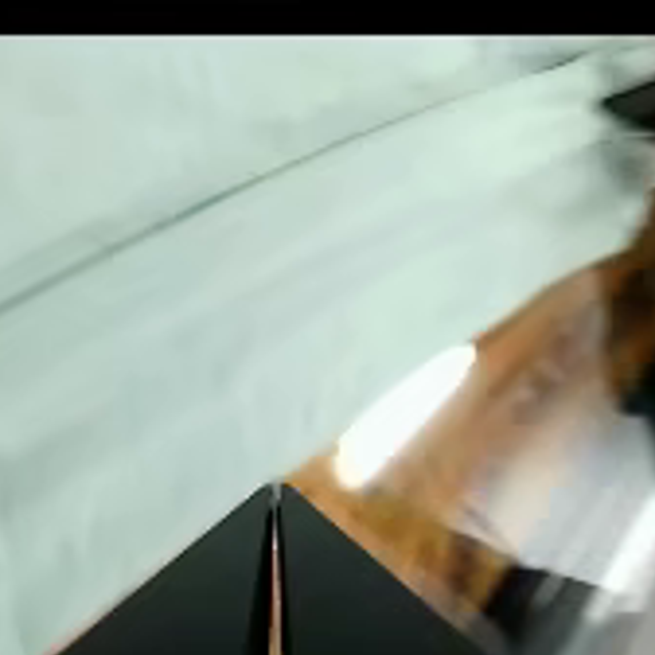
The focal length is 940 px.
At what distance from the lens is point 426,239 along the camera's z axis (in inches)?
17.40

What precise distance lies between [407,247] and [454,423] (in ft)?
0.35

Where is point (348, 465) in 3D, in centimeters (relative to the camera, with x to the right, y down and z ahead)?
(0.9, 6.1, 41.1)

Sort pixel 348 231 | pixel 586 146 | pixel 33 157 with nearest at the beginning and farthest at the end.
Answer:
pixel 33 157
pixel 348 231
pixel 586 146

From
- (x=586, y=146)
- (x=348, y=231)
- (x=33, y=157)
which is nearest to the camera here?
(x=33, y=157)

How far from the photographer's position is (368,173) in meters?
0.40

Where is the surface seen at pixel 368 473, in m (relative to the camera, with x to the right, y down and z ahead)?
(0.019, 0.067, 0.425)

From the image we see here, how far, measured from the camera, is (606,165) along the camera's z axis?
0.61m

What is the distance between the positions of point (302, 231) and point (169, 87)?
3.28 inches

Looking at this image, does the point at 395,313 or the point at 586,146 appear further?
the point at 586,146

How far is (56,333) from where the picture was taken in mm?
274

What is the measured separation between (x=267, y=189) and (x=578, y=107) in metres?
0.29

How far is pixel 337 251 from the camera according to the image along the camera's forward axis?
384mm

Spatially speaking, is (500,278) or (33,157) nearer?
(33,157)

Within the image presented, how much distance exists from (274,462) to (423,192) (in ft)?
0.49

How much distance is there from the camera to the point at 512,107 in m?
0.50

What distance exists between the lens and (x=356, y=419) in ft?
1.35

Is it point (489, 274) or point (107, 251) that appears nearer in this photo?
point (107, 251)

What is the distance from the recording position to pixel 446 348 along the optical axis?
18.53 inches

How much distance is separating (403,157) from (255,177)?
101 millimetres

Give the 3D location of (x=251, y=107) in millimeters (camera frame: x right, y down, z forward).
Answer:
(-27, -78, 336)

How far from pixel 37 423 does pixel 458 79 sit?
27.4cm

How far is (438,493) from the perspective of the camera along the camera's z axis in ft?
1.58
